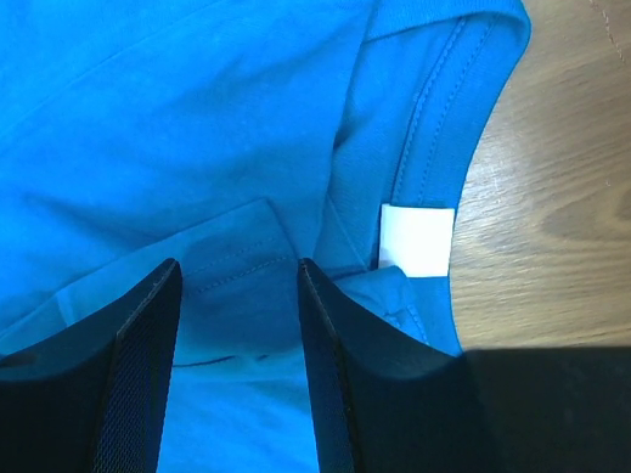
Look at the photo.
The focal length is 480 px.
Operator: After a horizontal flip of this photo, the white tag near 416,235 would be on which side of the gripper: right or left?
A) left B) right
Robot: A)
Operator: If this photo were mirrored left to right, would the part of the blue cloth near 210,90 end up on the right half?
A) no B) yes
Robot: B)
